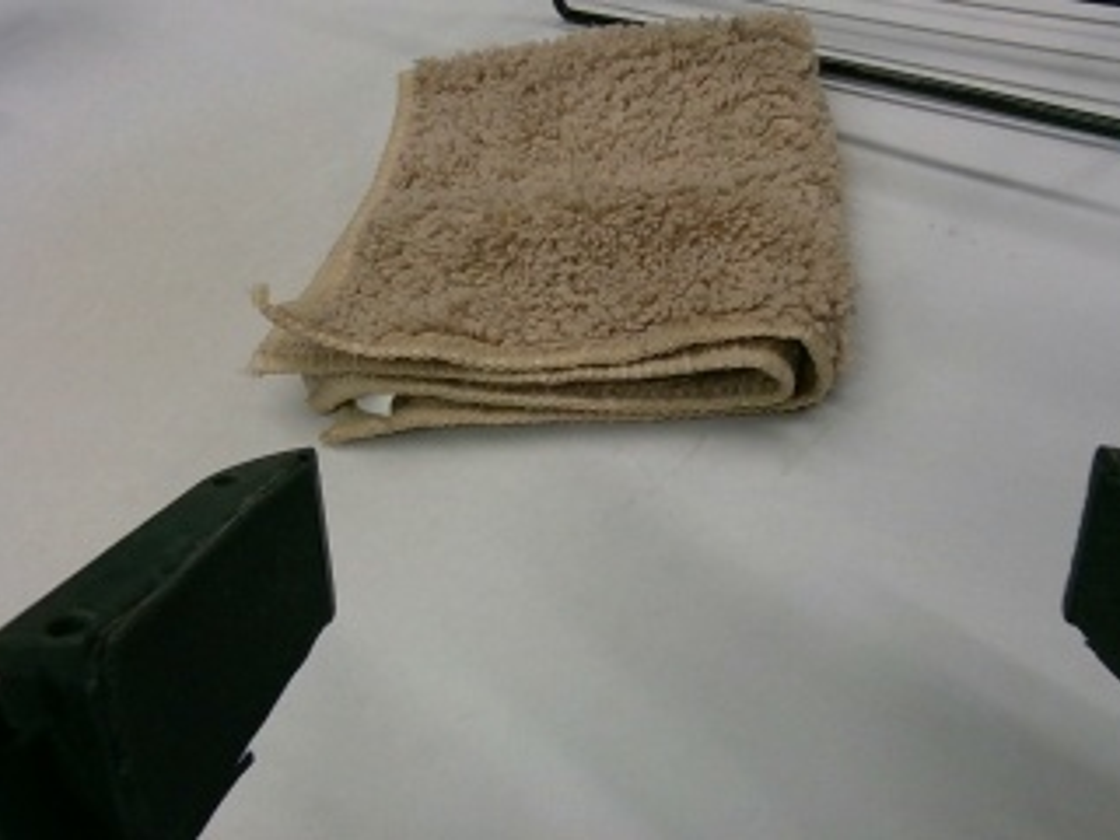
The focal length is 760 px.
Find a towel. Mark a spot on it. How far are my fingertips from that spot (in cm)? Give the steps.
Where the fingertips would meet: at (685, 463), depth ≈ 11.2 cm
Towel: at (600, 229), depth ≈ 17.0 cm
Forward = object depth - fingertip depth = 17.0 - 11.2 = 5.8 cm
Right of the fingertips ≈ -1.4 cm
Down from the fingertips ≈ -4.9 cm
Straight-line distance = sqrt(forward^2 + right^2 + down^2) = sqrt(5.8^2 + (-1.4)^2 + (-4.9)^2) = 7.7 cm
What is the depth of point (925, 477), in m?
0.142
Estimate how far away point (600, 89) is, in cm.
21.0
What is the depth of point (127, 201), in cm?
26.6
